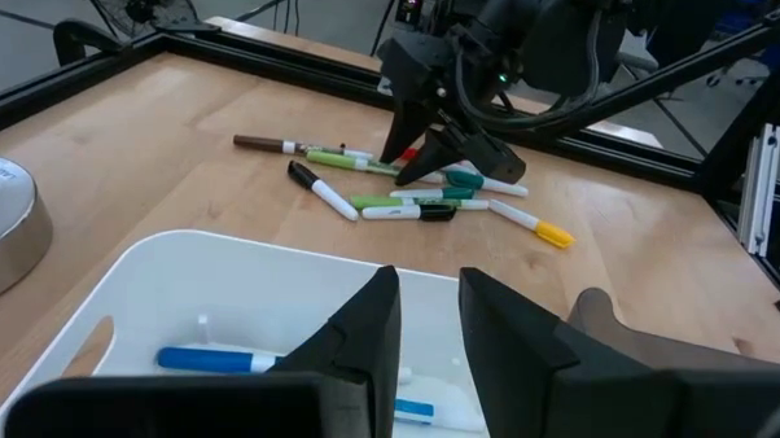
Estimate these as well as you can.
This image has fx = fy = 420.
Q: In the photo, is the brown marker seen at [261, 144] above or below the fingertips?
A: above
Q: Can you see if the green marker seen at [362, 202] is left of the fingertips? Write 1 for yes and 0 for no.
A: 1
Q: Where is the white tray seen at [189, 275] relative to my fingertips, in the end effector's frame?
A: left 107 mm, down 45 mm and forward 85 mm
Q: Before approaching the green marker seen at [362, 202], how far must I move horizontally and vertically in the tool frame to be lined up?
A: left 33 mm and down 65 mm
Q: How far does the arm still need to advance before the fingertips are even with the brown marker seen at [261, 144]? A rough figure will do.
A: 302 mm
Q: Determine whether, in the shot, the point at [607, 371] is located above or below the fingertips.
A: below
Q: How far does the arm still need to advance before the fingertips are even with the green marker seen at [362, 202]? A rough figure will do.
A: 250 mm
